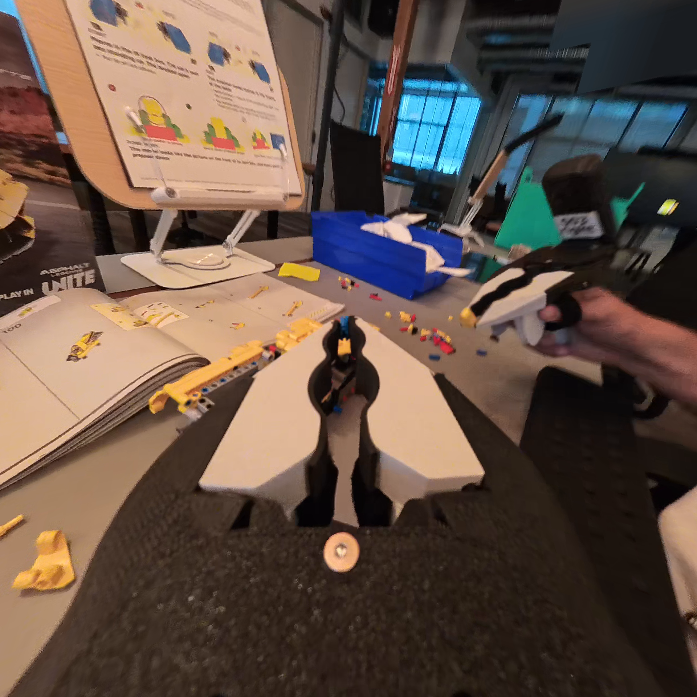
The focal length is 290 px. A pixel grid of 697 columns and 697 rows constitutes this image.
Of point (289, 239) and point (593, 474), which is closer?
point (593, 474)

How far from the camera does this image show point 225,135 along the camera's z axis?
0.431 meters

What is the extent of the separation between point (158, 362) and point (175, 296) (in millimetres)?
203

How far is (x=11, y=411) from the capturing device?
21.8 cm

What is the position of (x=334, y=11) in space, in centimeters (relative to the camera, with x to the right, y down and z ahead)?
(-3.0, -73.3, 63.6)

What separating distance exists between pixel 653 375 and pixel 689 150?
690.0 centimetres

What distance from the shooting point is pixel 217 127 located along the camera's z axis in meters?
0.422

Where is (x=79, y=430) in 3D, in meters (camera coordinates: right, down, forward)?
(-0.188, 0.057, 0.204)

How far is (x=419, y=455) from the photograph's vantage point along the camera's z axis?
0.230 feet

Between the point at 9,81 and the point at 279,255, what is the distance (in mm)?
433

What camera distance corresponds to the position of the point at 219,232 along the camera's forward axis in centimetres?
297.0

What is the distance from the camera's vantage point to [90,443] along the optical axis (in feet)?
0.711

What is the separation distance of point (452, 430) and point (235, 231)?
2.019ft

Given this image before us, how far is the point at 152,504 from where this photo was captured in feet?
0.198

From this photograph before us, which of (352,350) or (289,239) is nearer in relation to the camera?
(352,350)

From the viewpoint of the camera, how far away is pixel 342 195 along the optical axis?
4.501ft

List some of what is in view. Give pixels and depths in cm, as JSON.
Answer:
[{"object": "page stand", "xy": [225, 196], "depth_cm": 42.0}, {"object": "open instruction booklet", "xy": [113, 358], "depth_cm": 24.9}, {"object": "black perforated mat", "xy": [584, 452], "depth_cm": 27.1}, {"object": "blue bin", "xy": [377, 256], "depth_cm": 57.6}]

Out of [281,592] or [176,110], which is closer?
[281,592]
